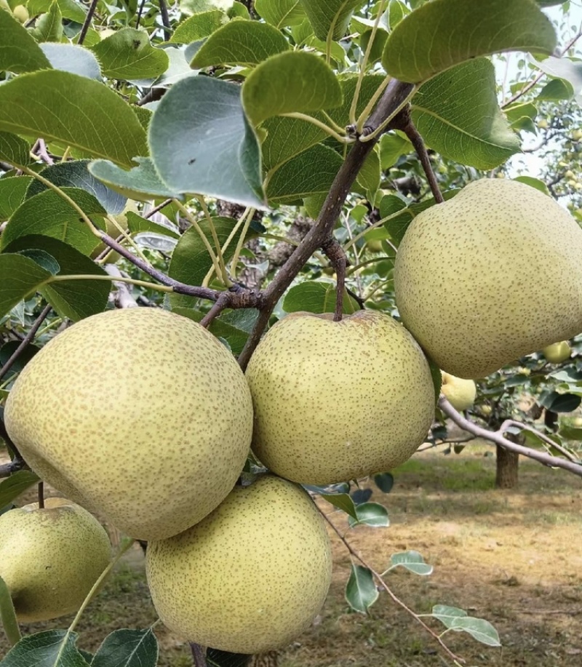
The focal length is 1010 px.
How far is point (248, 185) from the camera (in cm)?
37.5
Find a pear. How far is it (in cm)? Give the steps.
Pixel: (134, 419)
Edge pixels: (18, 377), (245, 458)
Apparent size = sqrt((245 - 18)^2 + (458 - 377)^2) = 241 px
True size ≈ 10.8 cm
Distance = focal length * true size / apparent size = 1010 * 10.8 / 241 = 45.3 cm
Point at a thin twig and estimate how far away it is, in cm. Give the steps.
Pixel: (326, 212)
Edge pixels: (238, 363), (402, 84)
Apparent size = sqrt((402 - 238)^2 + (363 - 84)^2) = 324 px
True size ≈ 16.0 cm
Distance = focal length * true size / apparent size = 1010 * 16.0 / 324 = 49.9 cm
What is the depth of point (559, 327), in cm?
50.9
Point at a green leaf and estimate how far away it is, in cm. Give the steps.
Pixel: (206, 142)
Edge pixels: (174, 85), (244, 204)
Apparent size = sqrt((244 - 174)^2 + (204 - 85)^2) = 138 px
True size ≈ 5.3 cm
Distance = focal length * true size / apparent size = 1010 * 5.3 / 138 = 38.8 cm
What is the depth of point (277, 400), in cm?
50.0
